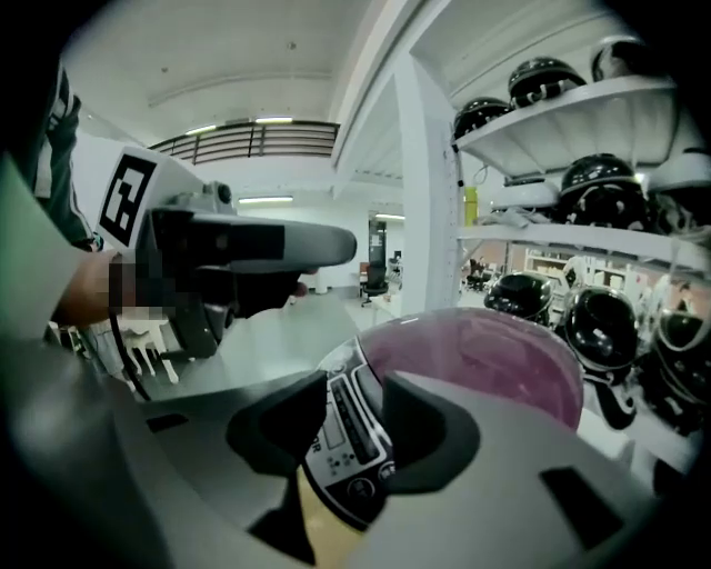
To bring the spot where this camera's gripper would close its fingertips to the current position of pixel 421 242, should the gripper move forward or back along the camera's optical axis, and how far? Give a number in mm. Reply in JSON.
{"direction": "forward", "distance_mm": 659}

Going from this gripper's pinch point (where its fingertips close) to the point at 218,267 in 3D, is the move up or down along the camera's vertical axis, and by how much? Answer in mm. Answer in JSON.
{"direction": "up", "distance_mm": 65}

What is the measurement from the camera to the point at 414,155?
698 millimetres

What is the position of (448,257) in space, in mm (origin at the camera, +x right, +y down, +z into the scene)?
(441, -142, 734)

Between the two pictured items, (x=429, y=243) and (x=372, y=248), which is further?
(x=372, y=248)

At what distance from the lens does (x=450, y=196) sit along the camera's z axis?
0.667 metres

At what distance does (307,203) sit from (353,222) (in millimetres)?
1287

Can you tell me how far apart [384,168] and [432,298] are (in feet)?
9.374

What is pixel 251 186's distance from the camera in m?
2.702

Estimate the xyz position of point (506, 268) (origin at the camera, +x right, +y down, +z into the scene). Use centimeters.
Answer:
(98.9, -12.3, 88.3)

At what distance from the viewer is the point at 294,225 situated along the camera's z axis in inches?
3.30

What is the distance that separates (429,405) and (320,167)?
3.574 m

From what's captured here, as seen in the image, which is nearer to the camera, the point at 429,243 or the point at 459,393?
the point at 459,393

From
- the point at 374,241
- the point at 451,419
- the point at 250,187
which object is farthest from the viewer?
the point at 374,241

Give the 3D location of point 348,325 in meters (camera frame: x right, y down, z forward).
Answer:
(-0.115, 0.581, 2.510)

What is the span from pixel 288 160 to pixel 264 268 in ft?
11.861

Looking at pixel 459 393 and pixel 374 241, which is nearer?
pixel 459 393

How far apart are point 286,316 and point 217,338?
2892mm

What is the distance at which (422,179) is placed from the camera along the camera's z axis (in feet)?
2.258

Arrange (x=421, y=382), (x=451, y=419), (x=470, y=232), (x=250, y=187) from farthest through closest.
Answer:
(x=250, y=187) → (x=470, y=232) → (x=421, y=382) → (x=451, y=419)

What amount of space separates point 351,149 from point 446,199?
1.748 m

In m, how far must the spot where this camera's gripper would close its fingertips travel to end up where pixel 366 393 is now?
0.042

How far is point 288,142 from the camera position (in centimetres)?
246.0

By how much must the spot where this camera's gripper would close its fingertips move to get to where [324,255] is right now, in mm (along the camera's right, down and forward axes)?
(-11, -71, -12)

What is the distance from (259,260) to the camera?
3.24 inches

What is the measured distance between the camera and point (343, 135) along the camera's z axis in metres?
1.788

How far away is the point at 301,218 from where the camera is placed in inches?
153.61
